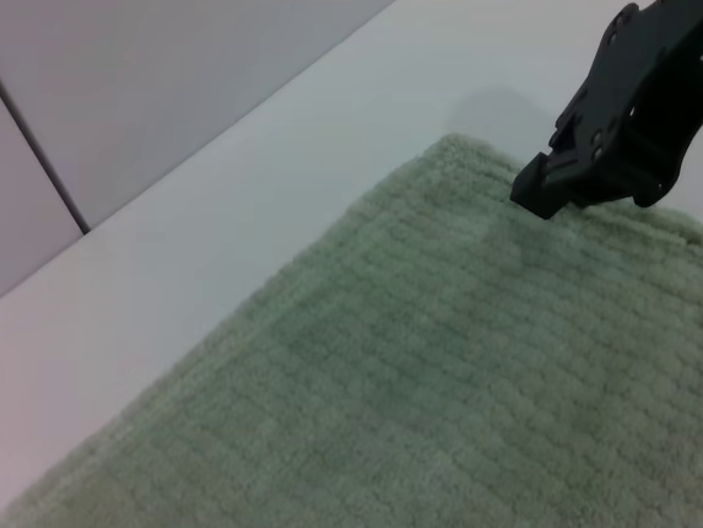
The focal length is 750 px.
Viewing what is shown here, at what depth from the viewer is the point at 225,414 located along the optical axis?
0.292 metres

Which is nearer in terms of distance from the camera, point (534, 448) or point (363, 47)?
point (534, 448)

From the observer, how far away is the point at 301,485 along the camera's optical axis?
266mm

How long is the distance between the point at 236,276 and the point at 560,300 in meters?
0.144

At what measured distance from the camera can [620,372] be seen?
0.279m

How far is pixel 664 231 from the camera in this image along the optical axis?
1.053ft

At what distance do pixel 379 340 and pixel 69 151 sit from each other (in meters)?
0.178

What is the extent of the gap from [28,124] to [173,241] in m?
0.083

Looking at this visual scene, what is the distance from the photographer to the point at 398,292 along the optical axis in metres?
0.321

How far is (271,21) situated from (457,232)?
17.0cm

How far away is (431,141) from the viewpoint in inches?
15.33

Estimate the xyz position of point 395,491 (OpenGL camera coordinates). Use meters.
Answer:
(0.015, -0.079, -0.259)

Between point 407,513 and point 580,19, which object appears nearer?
point 407,513

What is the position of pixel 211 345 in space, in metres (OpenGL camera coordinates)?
(-0.059, -0.035, -0.318)

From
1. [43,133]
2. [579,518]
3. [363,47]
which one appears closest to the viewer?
[579,518]

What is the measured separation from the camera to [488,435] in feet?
0.883

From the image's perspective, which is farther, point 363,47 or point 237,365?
point 363,47

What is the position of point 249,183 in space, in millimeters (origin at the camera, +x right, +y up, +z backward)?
(-53, 42, -391)

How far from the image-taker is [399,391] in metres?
0.287

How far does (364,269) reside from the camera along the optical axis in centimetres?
33.2

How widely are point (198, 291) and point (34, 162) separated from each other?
0.098m

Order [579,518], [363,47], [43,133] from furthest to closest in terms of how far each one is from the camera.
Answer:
1. [363,47]
2. [43,133]
3. [579,518]

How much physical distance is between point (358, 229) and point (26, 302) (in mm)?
163
